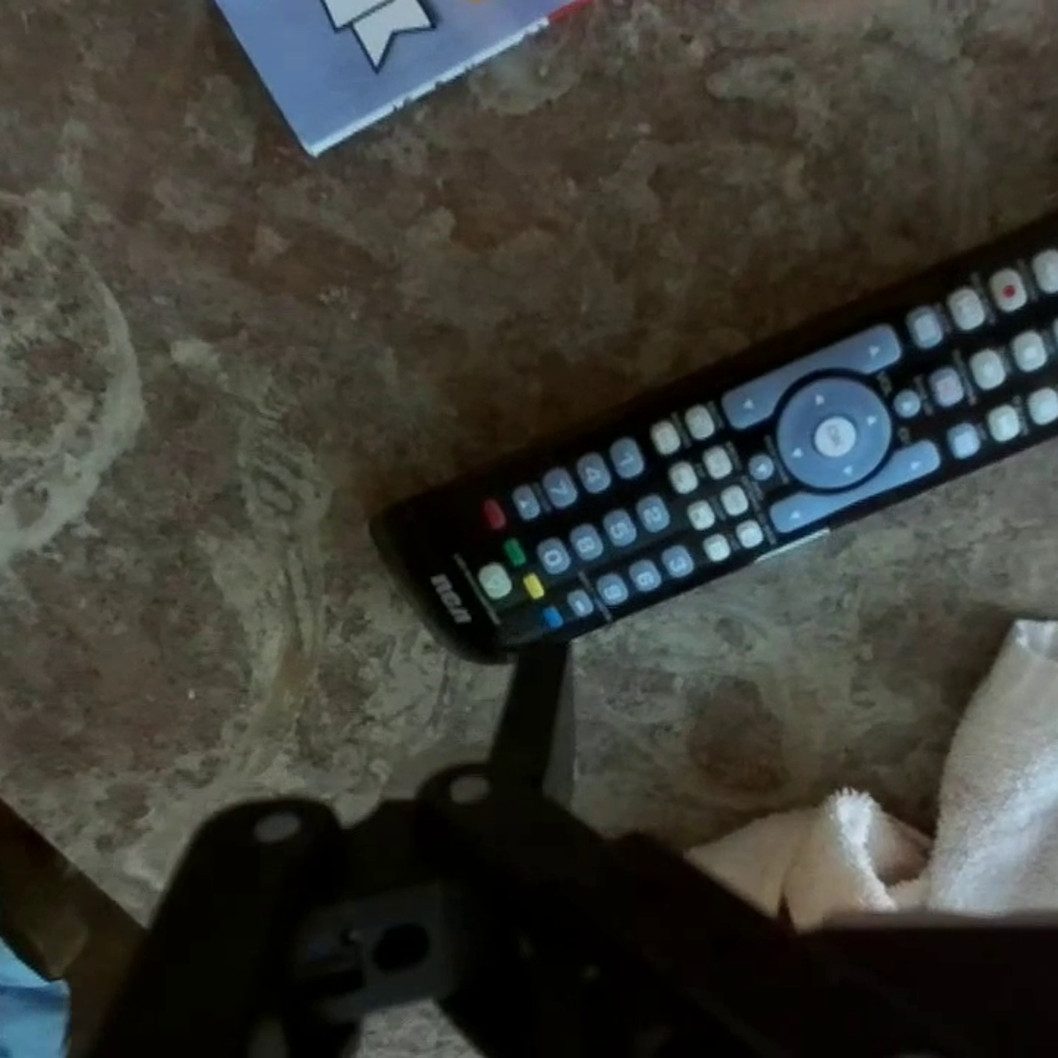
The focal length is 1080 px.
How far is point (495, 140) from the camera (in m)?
0.234
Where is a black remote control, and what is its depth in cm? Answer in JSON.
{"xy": [1048, 328], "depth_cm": 22.9}
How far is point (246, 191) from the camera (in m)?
0.235
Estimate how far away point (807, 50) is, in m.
0.232
